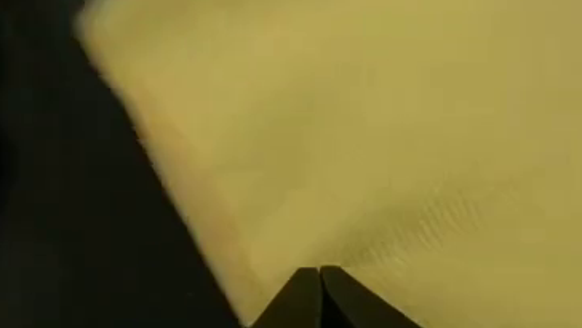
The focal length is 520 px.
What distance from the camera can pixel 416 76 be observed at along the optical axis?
164 millimetres

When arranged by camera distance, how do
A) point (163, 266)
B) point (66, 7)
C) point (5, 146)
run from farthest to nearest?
point (66, 7) → point (5, 146) → point (163, 266)

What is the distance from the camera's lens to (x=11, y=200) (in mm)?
143

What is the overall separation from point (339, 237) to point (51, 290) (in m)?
0.075

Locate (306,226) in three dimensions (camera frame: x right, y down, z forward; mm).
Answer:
(4, 17, 137)

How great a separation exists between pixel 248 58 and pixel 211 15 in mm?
21

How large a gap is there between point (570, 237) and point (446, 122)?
1.80 inches

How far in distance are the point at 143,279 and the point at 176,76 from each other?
65 mm

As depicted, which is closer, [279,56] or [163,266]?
[163,266]

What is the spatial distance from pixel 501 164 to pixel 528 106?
0.88 inches

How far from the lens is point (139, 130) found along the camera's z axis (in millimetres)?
154

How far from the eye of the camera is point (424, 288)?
131mm

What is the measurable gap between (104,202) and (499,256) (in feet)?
0.349

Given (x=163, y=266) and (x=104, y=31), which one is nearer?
(x=163, y=266)

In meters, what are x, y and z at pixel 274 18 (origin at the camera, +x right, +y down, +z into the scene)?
(-0.006, -0.047, 0.173)

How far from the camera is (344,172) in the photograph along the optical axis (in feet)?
0.482

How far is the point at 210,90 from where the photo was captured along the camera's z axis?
16.0 centimetres

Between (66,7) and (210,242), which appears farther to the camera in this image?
(66,7)

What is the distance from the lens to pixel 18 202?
0.142 m

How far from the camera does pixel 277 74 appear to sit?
163 millimetres

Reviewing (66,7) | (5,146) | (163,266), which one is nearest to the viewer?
(163,266)

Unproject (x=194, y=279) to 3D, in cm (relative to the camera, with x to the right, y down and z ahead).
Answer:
(-2.4, 2.9, 12.7)

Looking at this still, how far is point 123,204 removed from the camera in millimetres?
140
